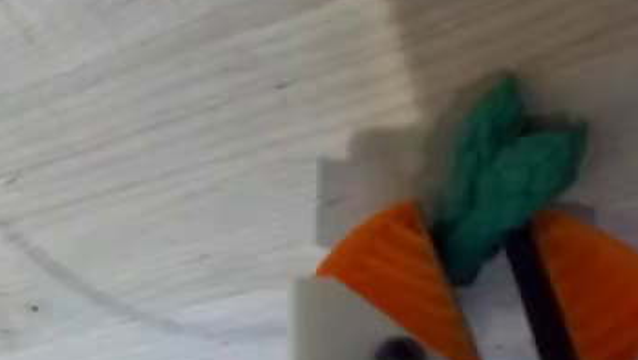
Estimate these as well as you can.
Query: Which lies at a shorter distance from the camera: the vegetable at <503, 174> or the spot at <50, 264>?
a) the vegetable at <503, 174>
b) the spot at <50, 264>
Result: a
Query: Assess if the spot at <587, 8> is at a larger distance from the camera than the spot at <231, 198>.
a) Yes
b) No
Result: b
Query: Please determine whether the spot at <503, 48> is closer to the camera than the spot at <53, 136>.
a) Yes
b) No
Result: a
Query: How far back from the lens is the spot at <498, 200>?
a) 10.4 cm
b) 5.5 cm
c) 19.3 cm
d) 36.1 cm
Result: c
